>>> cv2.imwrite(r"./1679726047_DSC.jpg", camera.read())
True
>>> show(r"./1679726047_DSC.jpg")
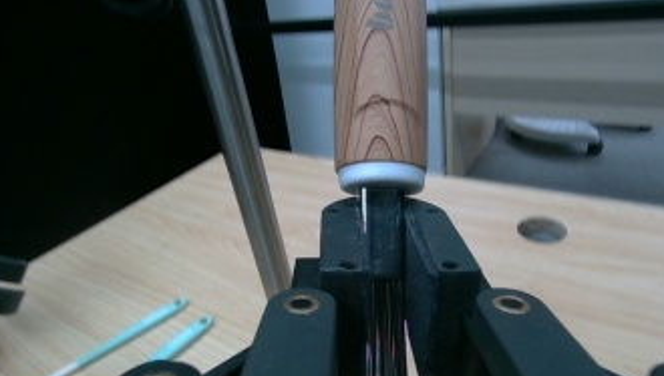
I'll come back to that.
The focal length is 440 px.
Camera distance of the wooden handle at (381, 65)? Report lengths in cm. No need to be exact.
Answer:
12
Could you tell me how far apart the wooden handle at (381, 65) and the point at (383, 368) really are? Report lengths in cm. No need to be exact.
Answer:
8
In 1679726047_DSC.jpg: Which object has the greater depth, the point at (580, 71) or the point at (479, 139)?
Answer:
point at (479, 139)
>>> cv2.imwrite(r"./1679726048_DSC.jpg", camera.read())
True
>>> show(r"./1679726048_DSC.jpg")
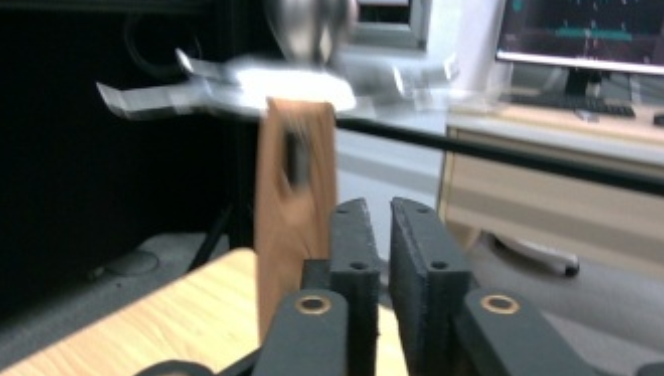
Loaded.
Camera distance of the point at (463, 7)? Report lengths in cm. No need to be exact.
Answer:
138
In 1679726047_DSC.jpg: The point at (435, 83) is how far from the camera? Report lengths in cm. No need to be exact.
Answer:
154
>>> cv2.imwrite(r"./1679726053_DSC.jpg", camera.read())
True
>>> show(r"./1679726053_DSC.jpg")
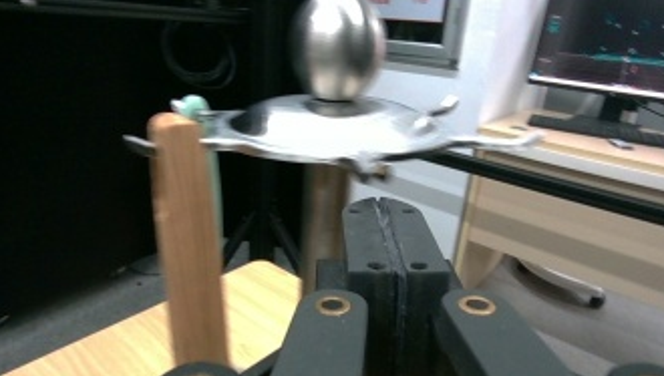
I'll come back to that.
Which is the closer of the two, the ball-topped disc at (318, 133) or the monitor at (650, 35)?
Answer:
ball-topped disc
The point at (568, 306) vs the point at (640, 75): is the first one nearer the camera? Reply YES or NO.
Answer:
NO
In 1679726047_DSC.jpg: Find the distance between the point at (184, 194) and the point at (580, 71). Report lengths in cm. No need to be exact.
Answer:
119
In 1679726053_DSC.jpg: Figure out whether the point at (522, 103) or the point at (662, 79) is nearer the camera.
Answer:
point at (662, 79)
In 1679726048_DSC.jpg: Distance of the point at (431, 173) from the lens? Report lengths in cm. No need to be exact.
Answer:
157
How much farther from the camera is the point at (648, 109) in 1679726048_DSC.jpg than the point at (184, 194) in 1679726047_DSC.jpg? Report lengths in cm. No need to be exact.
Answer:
80
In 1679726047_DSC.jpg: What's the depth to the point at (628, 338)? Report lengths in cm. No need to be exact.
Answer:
33
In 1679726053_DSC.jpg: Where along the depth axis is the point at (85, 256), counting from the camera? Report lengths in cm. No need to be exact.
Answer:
153
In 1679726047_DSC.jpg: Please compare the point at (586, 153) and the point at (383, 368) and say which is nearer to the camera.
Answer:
point at (383, 368)
